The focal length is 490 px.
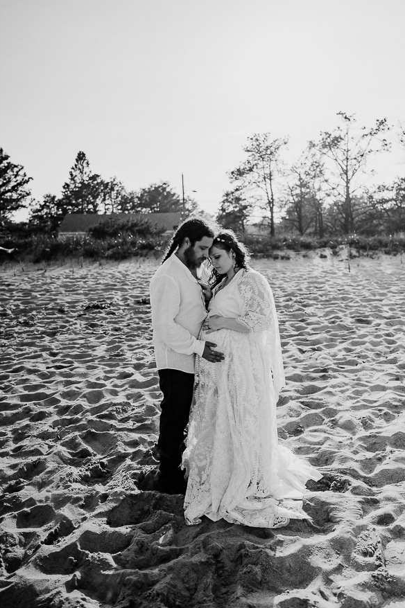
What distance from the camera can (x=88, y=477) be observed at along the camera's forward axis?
379cm

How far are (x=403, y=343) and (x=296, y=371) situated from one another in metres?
1.85

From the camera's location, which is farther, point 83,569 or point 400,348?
point 400,348

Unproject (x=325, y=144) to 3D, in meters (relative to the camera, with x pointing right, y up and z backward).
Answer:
(6.89, 8.94, -27.66)

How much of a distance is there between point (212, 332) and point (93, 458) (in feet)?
5.24

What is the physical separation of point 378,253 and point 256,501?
14.2m

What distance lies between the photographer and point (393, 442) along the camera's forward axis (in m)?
4.00

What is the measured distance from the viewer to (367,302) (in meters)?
9.56

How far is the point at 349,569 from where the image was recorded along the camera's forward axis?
2656 mm

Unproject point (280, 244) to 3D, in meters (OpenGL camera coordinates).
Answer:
(2.78, 2.13, -17.58)

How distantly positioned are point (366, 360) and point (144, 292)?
6.32 metres

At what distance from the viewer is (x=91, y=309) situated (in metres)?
9.73

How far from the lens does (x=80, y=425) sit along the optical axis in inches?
182

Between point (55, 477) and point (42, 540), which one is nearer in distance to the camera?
point (42, 540)

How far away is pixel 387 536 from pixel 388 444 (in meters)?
1.18

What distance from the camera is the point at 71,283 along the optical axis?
12.7 m

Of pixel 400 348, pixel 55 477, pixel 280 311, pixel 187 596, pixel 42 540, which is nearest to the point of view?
pixel 187 596

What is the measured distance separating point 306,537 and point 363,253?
14.2m

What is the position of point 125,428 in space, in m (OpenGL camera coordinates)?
(-0.71, -1.15, -4.55)

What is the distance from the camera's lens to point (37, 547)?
2.99 m

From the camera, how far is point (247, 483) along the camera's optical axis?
3200mm

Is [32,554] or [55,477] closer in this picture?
[32,554]

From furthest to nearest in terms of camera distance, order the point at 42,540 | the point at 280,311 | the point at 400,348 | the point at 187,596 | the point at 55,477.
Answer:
the point at 280,311 → the point at 400,348 → the point at 55,477 → the point at 42,540 → the point at 187,596
